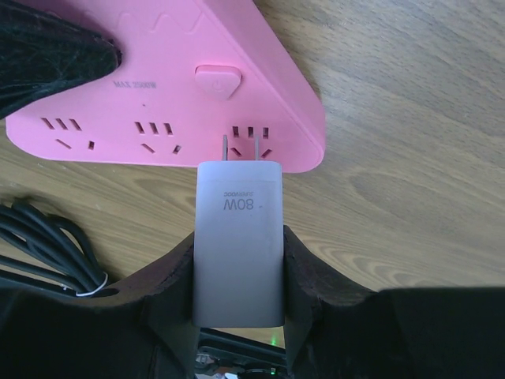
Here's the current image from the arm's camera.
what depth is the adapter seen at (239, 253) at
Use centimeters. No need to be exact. Estimated at 10 centimeters.
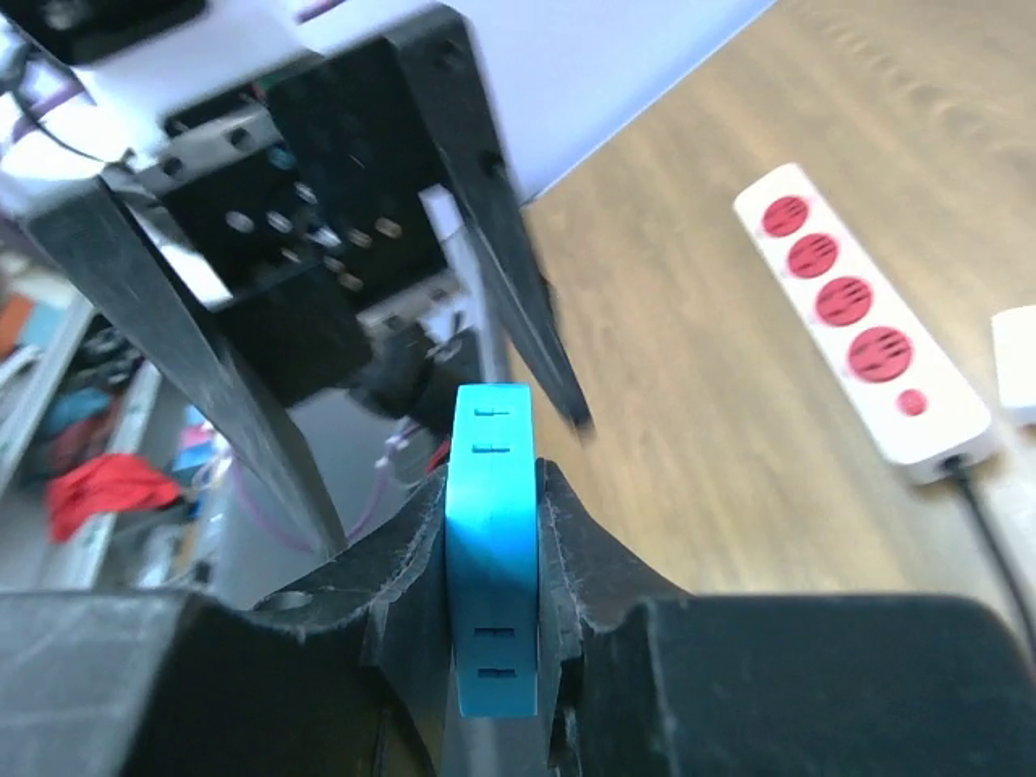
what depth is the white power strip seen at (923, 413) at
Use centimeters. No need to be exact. Estimated at 32 centimeters.
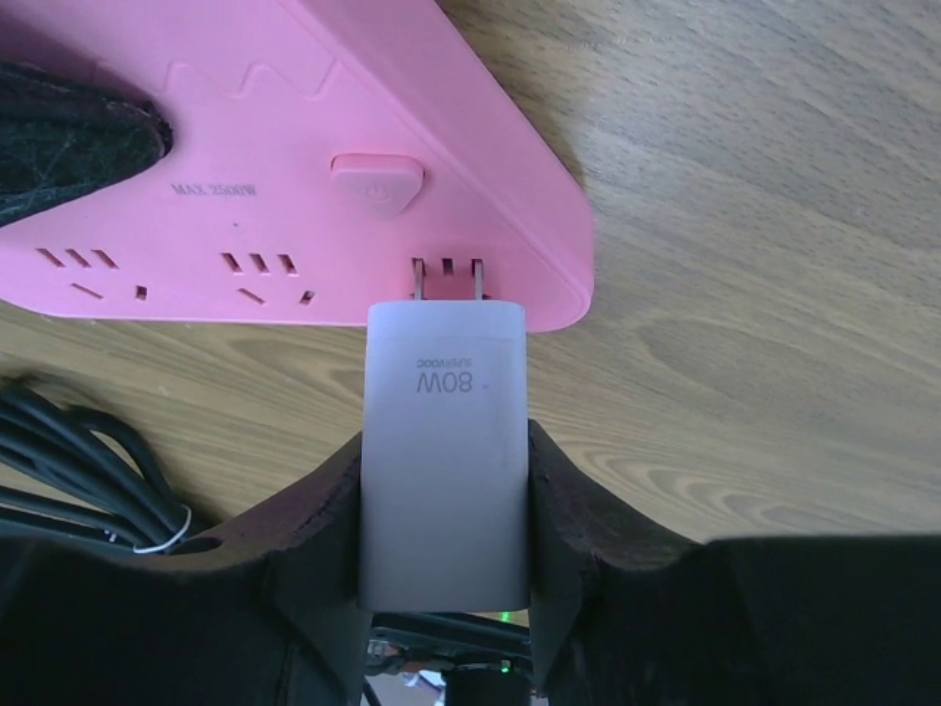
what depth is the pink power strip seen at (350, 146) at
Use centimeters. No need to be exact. Estimated at 10 centimeters.
